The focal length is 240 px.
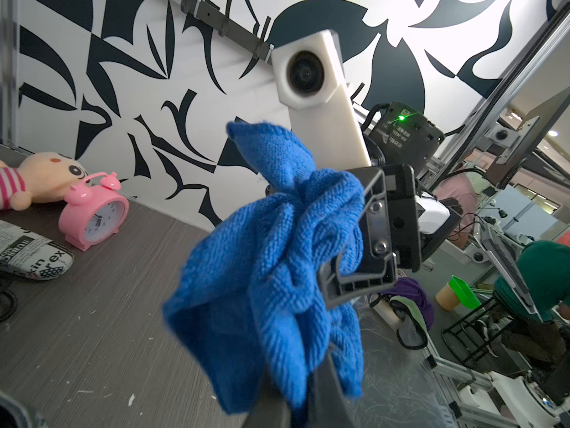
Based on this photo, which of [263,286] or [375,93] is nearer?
[263,286]

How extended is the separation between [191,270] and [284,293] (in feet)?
0.11

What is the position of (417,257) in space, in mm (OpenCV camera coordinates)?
(85, 26, 151)

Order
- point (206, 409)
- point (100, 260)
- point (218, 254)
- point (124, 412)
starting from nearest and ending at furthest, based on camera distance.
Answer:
1. point (218, 254)
2. point (124, 412)
3. point (206, 409)
4. point (100, 260)

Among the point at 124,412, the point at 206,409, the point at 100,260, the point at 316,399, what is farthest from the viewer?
the point at 100,260

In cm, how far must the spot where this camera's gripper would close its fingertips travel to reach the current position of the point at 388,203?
9.8

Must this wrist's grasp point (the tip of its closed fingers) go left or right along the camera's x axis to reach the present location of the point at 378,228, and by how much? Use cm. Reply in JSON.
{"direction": "right", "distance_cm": 4.9}

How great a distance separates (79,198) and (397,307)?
0.82 meters

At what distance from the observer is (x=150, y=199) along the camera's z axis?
713mm

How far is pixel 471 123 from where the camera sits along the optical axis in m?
0.60

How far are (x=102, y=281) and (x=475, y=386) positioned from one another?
1.04m

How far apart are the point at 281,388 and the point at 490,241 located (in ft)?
2.16

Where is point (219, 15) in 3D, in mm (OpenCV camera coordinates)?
(-134, -381, 483)

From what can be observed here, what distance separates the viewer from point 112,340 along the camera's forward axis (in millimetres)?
390

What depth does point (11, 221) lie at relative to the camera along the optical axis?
17.25 inches

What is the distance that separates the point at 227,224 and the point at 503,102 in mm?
775

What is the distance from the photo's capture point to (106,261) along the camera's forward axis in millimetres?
479

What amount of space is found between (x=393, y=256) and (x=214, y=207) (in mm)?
658

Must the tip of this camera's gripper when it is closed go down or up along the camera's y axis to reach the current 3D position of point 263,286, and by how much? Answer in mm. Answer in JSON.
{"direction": "up", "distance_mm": 27}

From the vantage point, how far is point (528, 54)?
52.0cm

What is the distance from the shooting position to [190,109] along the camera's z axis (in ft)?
1.95

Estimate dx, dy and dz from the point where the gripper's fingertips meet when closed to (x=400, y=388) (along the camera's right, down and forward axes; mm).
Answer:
(282, 355, 497)

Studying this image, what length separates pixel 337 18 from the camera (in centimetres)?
50.3

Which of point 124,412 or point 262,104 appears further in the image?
point 262,104

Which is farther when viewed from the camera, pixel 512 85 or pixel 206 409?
pixel 512 85

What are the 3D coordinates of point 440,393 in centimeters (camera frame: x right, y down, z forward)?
(41.8, 45.2, 64.2)

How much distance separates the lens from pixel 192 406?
1.237 feet
